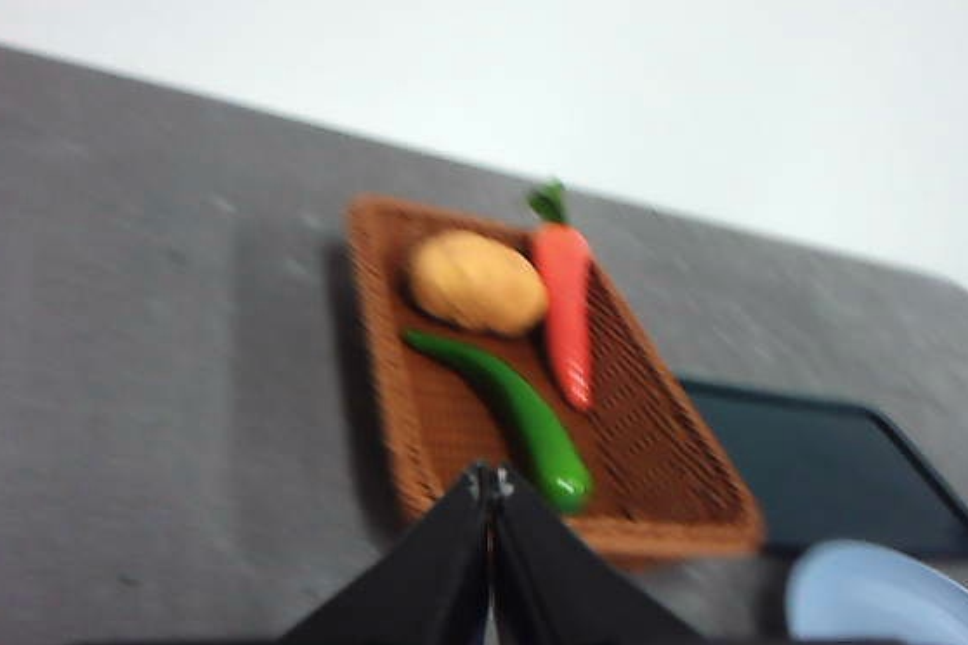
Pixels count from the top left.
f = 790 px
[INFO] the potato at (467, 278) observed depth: 50 cm
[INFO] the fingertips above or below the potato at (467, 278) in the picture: below
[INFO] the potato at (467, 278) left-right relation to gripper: left
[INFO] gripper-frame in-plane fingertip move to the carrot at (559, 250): 5 cm to the right / 7 cm down
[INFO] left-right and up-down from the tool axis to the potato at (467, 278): 2 cm to the left / 7 cm down
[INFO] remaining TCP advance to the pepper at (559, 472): 25 cm
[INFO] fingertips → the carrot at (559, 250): 43 cm
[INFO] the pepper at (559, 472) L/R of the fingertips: right
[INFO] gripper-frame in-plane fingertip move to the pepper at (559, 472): 3 cm to the right / 14 cm down
